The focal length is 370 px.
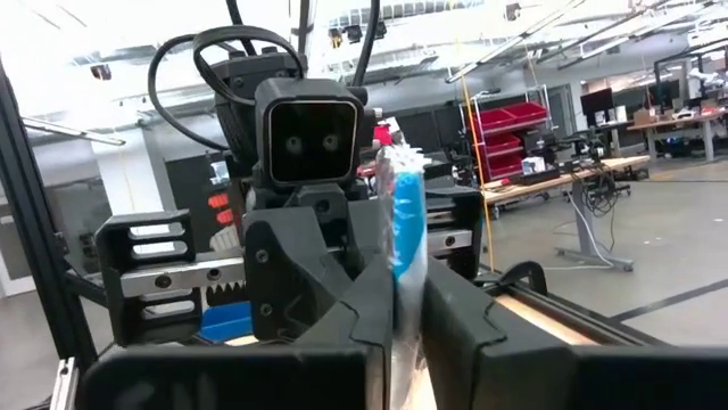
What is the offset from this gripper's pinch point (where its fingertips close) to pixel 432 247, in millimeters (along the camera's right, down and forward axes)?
(26, 4, 91)

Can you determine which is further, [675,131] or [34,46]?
[675,131]

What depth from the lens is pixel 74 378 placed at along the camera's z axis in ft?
1.786

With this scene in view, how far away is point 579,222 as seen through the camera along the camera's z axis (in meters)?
2.833

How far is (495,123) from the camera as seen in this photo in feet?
16.279

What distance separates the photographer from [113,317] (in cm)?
15.3

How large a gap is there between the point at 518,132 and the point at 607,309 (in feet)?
10.874

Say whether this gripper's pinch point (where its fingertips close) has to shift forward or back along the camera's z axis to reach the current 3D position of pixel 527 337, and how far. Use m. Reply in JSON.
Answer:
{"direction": "back", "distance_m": 0.050}

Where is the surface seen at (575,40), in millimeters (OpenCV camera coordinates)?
(2842, -2253, 4939)

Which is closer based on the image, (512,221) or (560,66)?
(512,221)

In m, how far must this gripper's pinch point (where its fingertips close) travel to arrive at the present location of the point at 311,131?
0.103

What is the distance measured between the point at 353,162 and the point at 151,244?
0.344 feet

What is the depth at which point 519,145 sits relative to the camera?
16.179 feet

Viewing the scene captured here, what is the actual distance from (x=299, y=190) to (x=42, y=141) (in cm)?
603.9

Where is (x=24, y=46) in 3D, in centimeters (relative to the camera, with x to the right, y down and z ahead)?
(-331.3, -155.6, 354.0)

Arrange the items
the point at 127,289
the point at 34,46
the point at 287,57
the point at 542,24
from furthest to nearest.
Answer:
the point at 542,24
the point at 34,46
the point at 287,57
the point at 127,289

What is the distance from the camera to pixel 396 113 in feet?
16.703

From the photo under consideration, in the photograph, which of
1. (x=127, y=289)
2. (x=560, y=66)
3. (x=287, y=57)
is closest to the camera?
(x=127, y=289)

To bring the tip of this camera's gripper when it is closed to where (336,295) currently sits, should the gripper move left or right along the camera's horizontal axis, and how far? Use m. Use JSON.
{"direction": "left", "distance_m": 0.021}

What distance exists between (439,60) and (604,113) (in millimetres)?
2241

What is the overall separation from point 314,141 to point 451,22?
205.02 inches

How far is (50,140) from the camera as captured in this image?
4.624m

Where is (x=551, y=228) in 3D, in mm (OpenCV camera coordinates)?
(2008, 235, 3959)

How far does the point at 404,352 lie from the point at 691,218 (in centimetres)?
437.9

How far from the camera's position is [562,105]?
5.106 metres

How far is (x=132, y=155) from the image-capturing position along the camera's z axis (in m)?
4.913

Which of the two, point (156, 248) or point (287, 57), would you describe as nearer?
point (156, 248)
